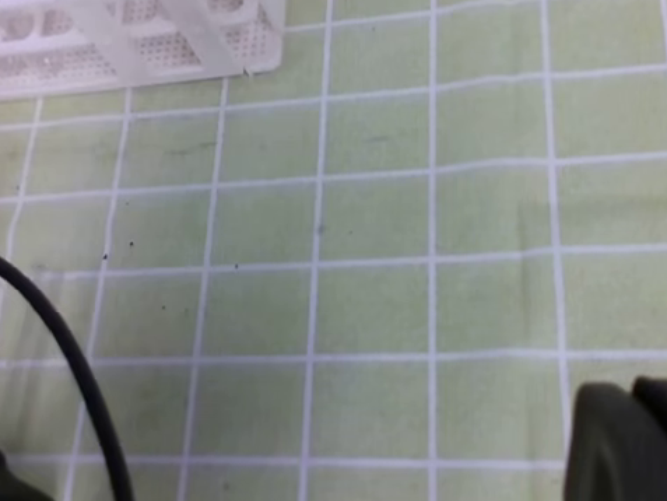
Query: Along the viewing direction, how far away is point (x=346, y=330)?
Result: 334 millimetres
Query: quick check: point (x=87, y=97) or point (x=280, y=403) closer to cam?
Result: Point (x=280, y=403)
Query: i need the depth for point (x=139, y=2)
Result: 351 millimetres
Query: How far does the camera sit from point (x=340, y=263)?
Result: 346 millimetres
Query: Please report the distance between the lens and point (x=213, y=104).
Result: 390 millimetres
